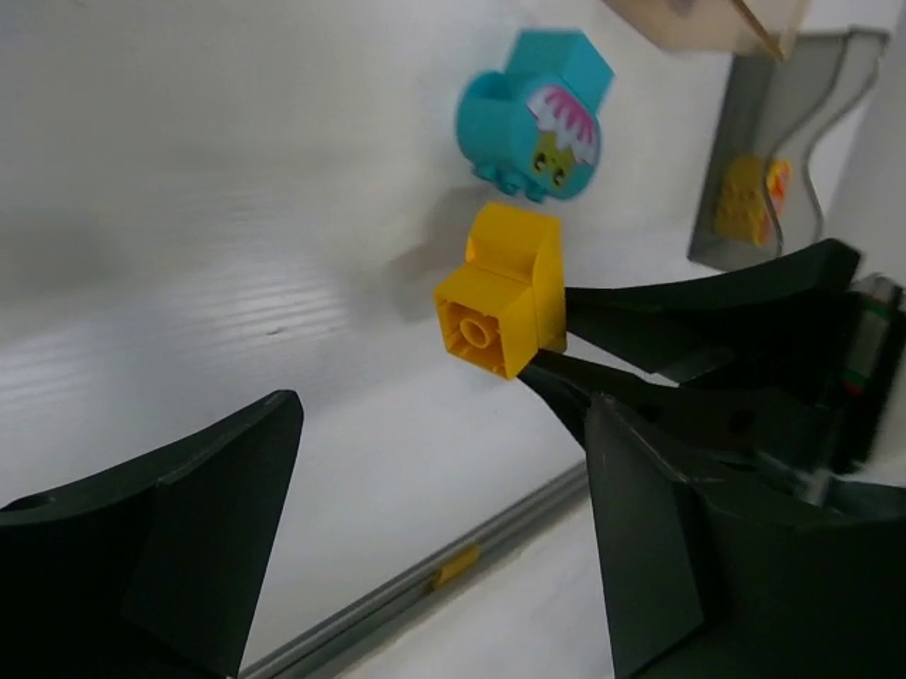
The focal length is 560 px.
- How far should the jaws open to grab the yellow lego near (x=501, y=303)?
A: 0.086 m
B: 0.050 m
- B: 0.050 m
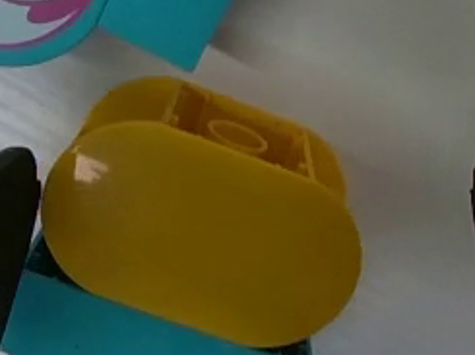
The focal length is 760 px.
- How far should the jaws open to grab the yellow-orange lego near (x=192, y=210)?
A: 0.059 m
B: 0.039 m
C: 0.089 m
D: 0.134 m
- A: 0.059 m
